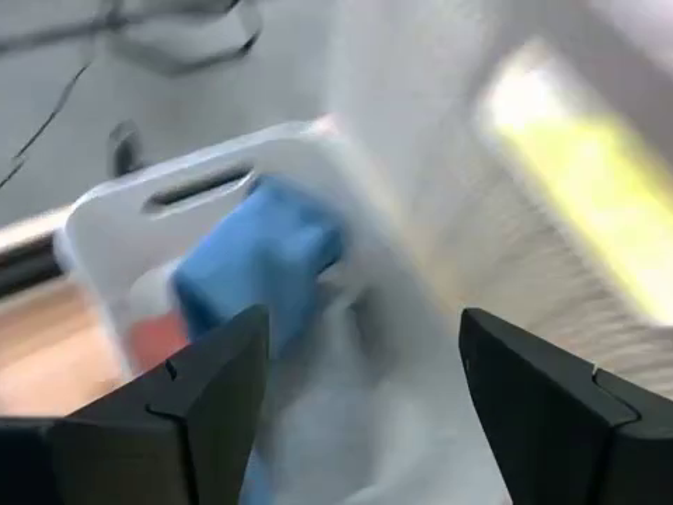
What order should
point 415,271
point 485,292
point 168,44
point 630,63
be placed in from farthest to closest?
1. point 168,44
2. point 415,271
3. point 485,292
4. point 630,63

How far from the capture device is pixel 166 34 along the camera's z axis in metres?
1.400

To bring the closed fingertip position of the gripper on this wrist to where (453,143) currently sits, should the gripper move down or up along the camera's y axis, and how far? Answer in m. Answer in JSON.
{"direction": "up", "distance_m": 0.058}

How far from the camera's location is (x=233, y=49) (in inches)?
56.12

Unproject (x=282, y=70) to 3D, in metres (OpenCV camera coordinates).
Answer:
(-0.169, -0.567, 1.417)

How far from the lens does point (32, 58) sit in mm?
1291

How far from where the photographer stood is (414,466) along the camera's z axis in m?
0.244

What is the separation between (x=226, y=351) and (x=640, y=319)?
0.364 ft

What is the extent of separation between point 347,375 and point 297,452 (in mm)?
49

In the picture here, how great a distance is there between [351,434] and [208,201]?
148 mm

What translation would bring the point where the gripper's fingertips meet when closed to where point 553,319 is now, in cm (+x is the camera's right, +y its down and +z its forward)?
(6.6, 0.3, 4.5)

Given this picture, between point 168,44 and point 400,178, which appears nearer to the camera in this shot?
point 400,178

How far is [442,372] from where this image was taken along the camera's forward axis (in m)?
0.269

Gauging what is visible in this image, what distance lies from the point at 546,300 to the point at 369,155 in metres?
0.106

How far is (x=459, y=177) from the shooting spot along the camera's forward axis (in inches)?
6.53

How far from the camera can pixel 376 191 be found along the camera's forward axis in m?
0.227

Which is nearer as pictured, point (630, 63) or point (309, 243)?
point (630, 63)

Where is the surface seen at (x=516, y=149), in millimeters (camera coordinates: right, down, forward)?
(55, -31, 140)

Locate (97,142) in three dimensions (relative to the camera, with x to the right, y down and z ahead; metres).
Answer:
(-0.641, -0.295, 1.198)

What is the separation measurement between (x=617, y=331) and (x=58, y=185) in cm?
127.5

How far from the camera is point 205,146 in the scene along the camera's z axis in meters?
1.245

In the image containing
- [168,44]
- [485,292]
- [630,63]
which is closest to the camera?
[630,63]

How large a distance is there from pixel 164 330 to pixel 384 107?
0.527 feet

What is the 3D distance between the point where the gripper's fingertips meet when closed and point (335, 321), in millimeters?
158

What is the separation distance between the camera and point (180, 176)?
22.0cm

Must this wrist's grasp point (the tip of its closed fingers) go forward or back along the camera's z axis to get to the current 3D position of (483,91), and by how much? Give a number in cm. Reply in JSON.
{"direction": "forward", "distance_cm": 2.8}

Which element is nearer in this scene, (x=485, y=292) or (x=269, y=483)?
(x=485, y=292)
